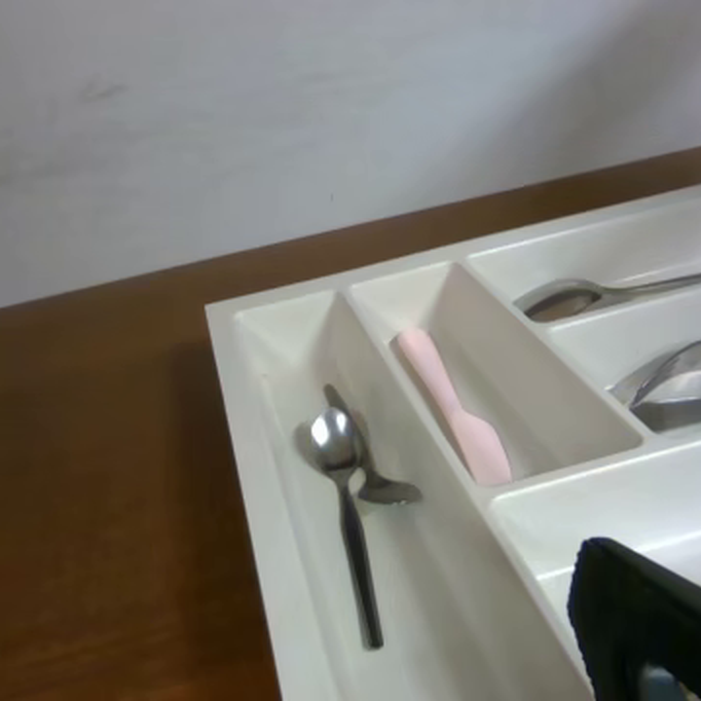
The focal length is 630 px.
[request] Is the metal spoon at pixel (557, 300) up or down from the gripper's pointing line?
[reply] down
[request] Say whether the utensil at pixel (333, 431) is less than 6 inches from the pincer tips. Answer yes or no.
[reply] no
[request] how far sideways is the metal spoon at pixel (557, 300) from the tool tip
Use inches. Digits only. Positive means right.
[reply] 7.7
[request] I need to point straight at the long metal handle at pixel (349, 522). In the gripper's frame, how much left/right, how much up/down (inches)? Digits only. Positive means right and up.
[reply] 1.5, -5.7
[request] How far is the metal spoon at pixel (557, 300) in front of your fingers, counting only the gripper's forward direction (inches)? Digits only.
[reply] 13.3
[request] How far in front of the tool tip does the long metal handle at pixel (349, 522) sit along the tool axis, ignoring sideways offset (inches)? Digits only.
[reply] 6.9
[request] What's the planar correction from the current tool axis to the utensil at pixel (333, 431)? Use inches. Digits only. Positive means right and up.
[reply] 1.2, -4.7
